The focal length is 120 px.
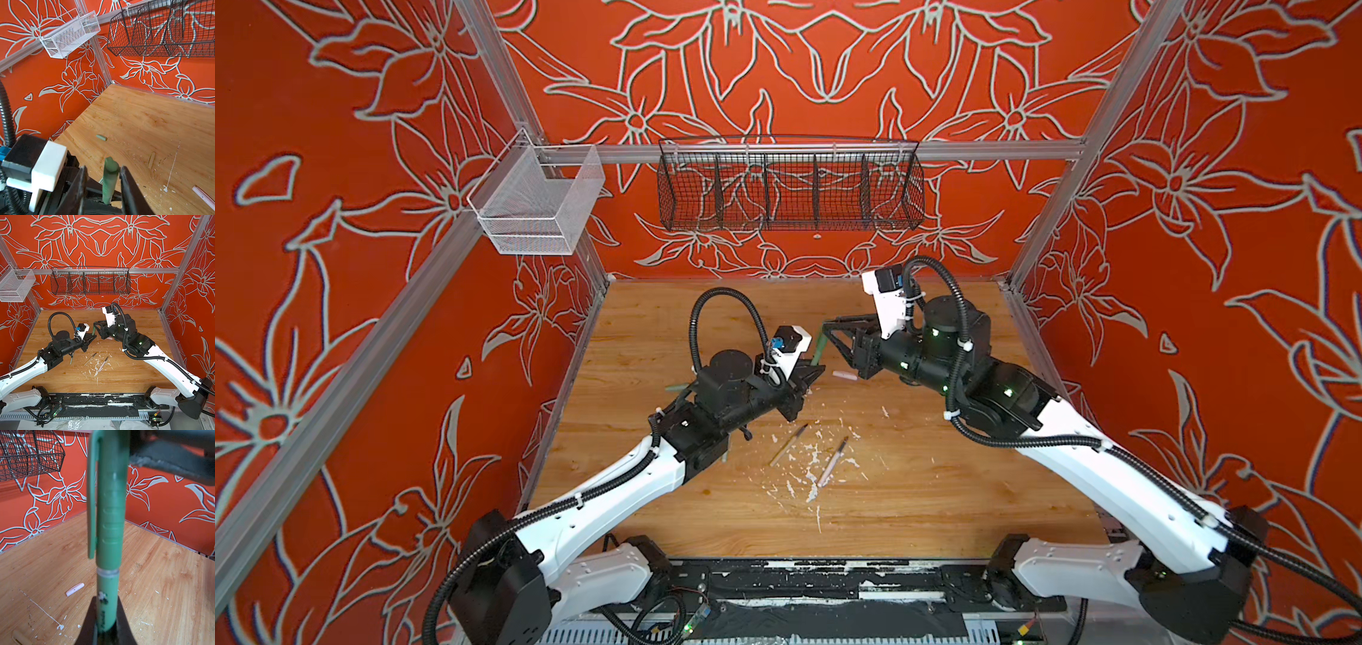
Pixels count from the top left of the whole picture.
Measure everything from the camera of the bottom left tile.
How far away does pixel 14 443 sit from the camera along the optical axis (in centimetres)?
37.5

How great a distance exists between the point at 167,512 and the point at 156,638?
52.4 centimetres

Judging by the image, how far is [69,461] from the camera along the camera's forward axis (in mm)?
570

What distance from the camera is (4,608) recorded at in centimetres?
32.5

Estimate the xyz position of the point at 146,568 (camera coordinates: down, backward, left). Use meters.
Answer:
(0.111, -0.470, -0.147)

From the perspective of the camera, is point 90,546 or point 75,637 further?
point 75,637

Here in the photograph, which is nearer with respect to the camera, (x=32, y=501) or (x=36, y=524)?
(x=32, y=501)

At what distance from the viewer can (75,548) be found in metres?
0.515

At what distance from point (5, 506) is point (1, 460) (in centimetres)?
14.7

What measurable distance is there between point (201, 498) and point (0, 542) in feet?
2.809

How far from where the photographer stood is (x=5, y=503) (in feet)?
1.408

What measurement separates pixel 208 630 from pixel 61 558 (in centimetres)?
49.3

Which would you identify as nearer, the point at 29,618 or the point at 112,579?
the point at 112,579

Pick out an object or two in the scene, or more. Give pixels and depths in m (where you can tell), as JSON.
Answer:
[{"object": "dark green cap", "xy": [111, 495]}, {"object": "dark green pen", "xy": [107, 597], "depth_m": 0.061}]

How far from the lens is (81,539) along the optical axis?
1.829ft

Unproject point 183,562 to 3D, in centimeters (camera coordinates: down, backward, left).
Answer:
(9.6, -51.1, -31.2)

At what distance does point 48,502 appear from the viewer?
0.569 metres

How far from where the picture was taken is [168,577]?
450mm
